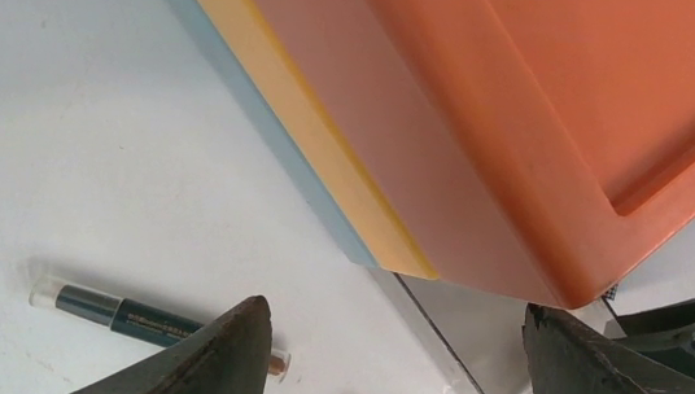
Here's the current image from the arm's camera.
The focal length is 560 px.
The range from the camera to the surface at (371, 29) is 96 mm.
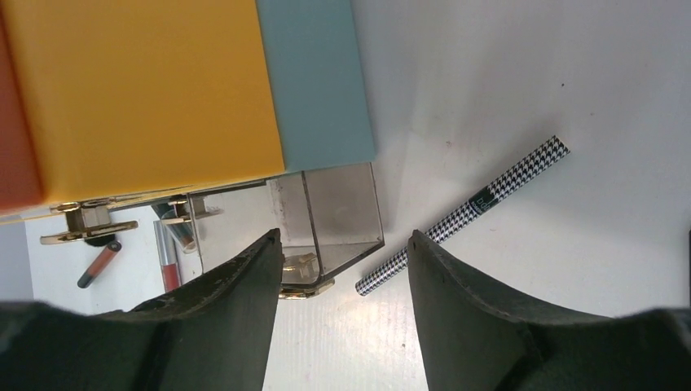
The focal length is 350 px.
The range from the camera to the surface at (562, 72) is 144 mm.
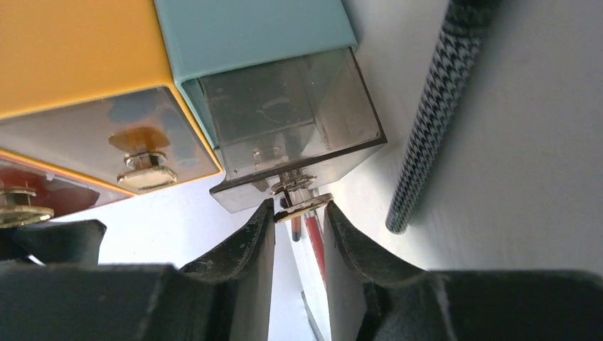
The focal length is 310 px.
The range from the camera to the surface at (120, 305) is 31 mm.
